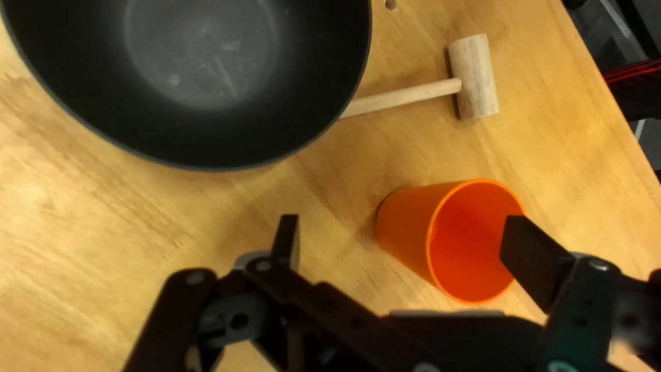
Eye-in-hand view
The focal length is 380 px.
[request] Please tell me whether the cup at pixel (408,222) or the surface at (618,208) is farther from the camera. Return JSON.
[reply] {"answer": "surface at (618,208)"}
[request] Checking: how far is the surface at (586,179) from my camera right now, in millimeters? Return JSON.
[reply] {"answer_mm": 379}
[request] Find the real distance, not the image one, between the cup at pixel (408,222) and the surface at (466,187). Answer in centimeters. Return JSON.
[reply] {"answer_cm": 4.5}
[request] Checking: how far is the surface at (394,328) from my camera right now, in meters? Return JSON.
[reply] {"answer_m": 0.079}
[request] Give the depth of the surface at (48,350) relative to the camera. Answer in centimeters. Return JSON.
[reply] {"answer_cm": 22.0}
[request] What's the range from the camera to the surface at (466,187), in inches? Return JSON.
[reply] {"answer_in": 9.7}
